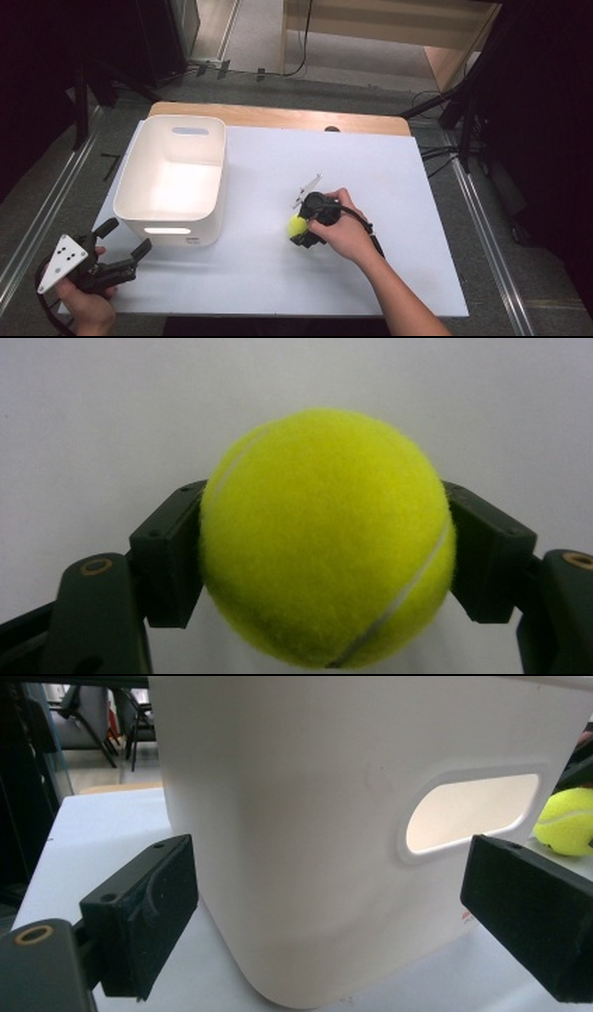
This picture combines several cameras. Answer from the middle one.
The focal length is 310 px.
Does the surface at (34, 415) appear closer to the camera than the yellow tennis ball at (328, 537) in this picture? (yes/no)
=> no
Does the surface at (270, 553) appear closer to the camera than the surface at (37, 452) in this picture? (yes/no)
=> yes
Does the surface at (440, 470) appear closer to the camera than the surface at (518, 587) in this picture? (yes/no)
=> no
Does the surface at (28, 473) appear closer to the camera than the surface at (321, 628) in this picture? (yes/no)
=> no
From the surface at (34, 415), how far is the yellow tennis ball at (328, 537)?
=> 0.145 m
